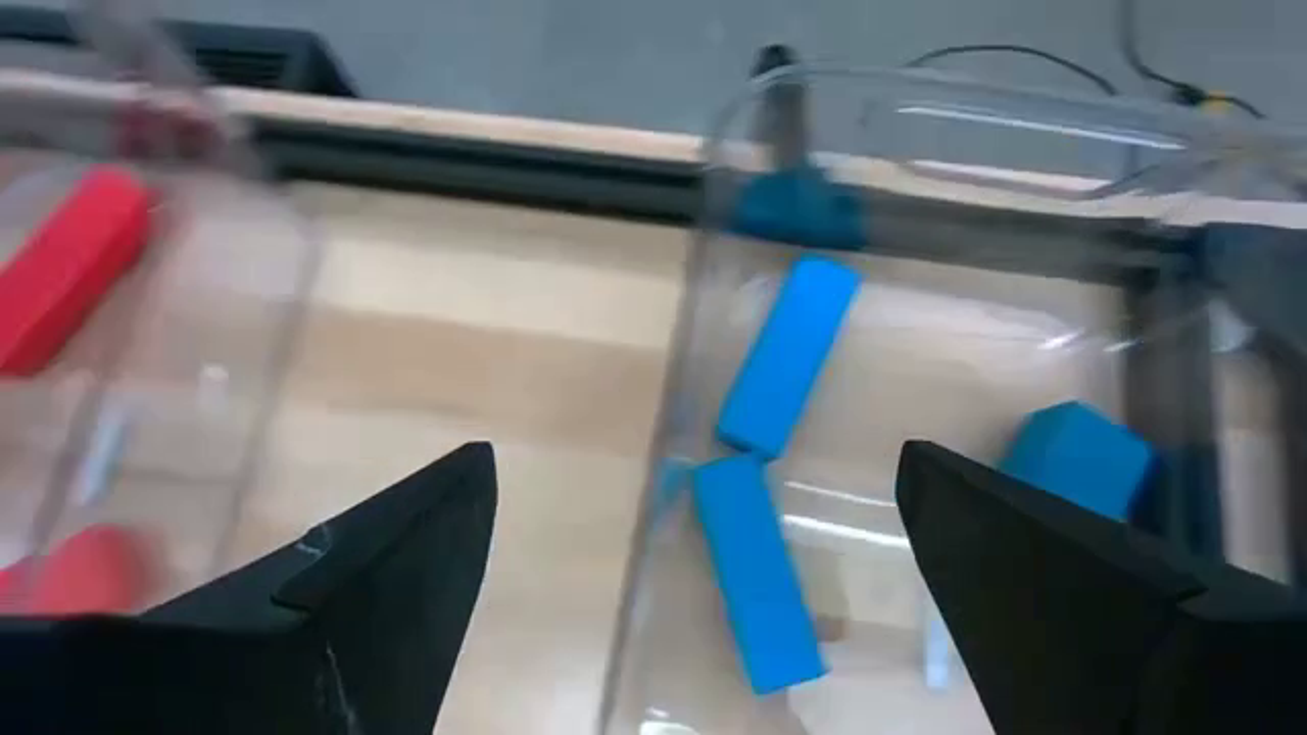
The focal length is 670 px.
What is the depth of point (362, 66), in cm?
131.1
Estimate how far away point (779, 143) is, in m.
0.240
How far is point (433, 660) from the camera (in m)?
0.081
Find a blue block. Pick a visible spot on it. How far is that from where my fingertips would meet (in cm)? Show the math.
Where the fingertips would meet: at (715, 475), depth ≈ 10.9 cm
Blue block: at (772, 629), depth ≈ 21.3 cm
Forward = object depth - fingertip depth = 21.3 - 10.9 = 10.4 cm
Right of the fingertips ≈ 2.9 cm
Down from the fingertips ≈ 6.8 cm
Distance = √(forward² + right² + down²) = √(10.4² + 2.9² + 6.8²) = 12.8 cm
